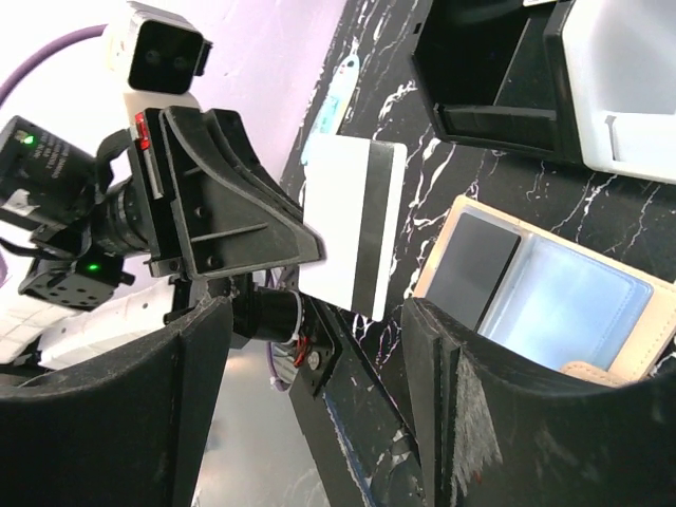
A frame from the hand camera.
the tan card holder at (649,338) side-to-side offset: Right: 6 inches.
